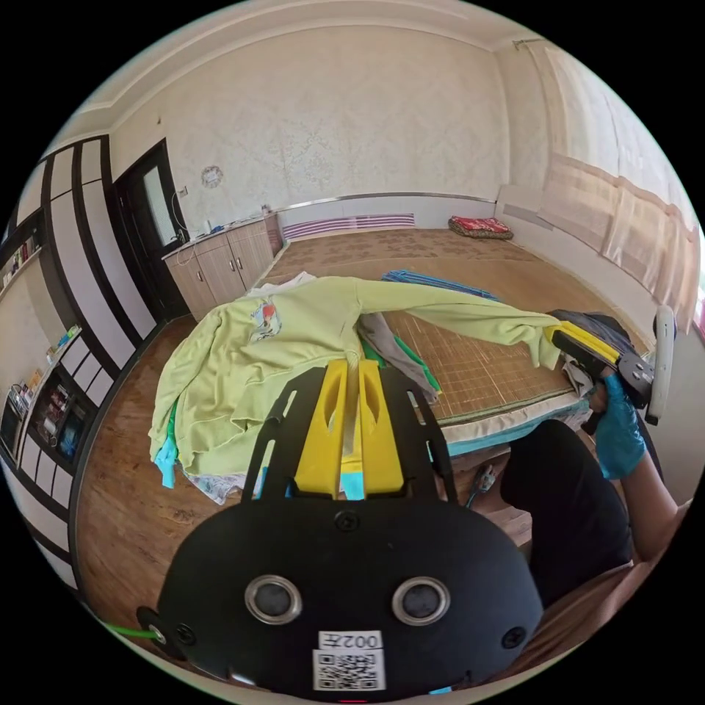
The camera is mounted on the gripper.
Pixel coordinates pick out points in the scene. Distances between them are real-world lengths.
distance from point (465,387) to point (427,327) is roughly 0.227m
The distance from the camera to point (465,387) is 0.416m.
The distance between the lens and point (221,207) is 1.431m.
By my estimate, point (427,327) is 0.581m from the camera.
In the depth comparison of point (202,336) and point (304,203), the closer one is point (202,336).
Along the camera's viewing axis, point (306,410) is 0.087m out.
The range from the camera to point (360,243) is 1.405m.
The straight-line distance between point (360,243) and point (221,207) is 1.465m.
